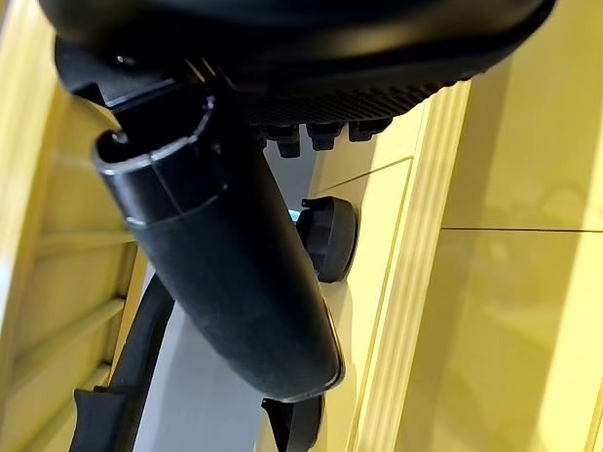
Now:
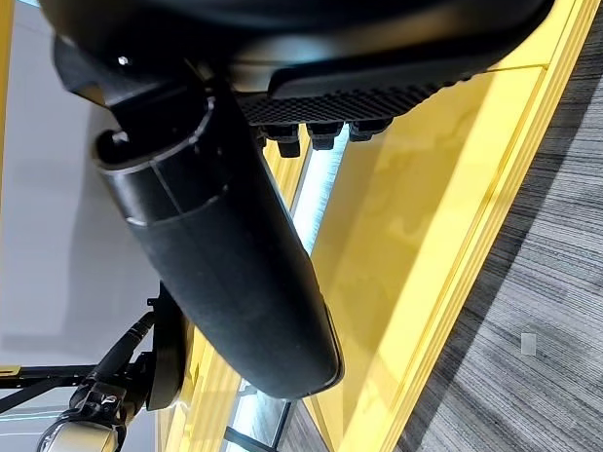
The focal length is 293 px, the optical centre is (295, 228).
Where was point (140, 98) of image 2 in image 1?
on the gripper
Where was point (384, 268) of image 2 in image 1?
[507, 436]
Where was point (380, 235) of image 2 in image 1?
[493, 391]
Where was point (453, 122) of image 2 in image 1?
[553, 272]
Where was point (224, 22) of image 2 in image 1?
on the gripper
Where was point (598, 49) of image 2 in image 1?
out of view
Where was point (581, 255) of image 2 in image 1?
out of view
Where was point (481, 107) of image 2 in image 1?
[584, 261]
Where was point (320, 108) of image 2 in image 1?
on the gripper
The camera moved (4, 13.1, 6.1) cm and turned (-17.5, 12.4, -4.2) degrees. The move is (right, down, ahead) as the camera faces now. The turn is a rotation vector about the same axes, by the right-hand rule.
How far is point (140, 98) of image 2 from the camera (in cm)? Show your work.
Same point in image 1: it moves with the camera, so can't triangulate
Depth by eye ≈ 5.2 cm
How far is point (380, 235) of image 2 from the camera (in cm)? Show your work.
Same point in image 1: (493, 391)
Lens distortion: small
With the camera's turn undone = (493, 391) rotated by (17.5, -12.4, 4.2) degrees = (389, 287)
Disparity in y = 287 - 235 = 52 px
Pixels from centre = 287 - 228 = 59 px
Depth = (focal length × move down - pixels from centre × move ahead) / disparity = (293 × 13.1 - 59 × 6.1) / 52 = (3838.3 - 359.9) / 52 = 3478.4 / 52 = 66.9 cm
